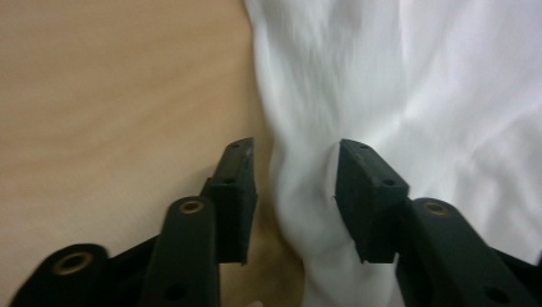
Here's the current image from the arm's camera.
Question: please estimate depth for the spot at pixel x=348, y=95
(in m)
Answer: 0.139 m

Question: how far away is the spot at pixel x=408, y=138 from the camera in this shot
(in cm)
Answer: 14.1 cm

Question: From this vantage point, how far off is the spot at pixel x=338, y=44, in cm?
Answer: 15.3 cm

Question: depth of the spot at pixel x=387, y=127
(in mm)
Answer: 143 mm

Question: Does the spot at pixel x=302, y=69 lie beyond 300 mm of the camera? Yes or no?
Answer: No

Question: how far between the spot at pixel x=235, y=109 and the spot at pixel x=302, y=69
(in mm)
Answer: 41 mm

